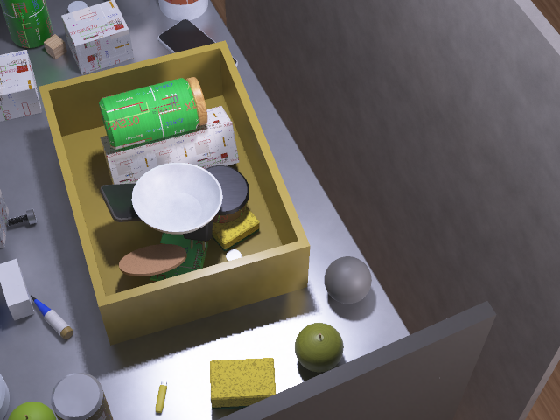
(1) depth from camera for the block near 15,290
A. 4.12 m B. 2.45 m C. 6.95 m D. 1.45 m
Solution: D. 1.45 m
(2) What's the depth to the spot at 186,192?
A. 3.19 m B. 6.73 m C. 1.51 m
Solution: C. 1.51 m
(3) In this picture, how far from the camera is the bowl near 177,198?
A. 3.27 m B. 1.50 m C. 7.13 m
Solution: B. 1.50 m
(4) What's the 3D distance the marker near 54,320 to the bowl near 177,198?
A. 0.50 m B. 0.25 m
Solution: B. 0.25 m
